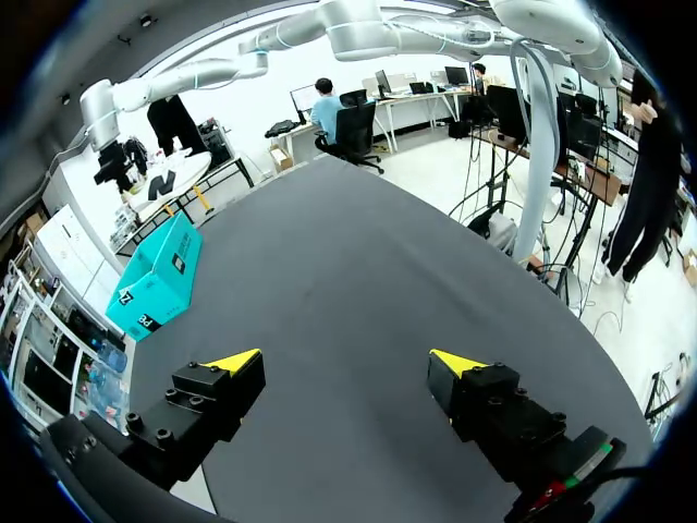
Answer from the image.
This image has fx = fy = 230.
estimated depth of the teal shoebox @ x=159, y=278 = 43.6 cm
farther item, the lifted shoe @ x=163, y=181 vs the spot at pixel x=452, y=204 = the spot at pixel x=452, y=204
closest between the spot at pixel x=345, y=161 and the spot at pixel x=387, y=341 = the spot at pixel x=387, y=341
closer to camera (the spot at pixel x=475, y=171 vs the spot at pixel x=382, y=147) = the spot at pixel x=475, y=171
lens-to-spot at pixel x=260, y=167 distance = 290.6 cm
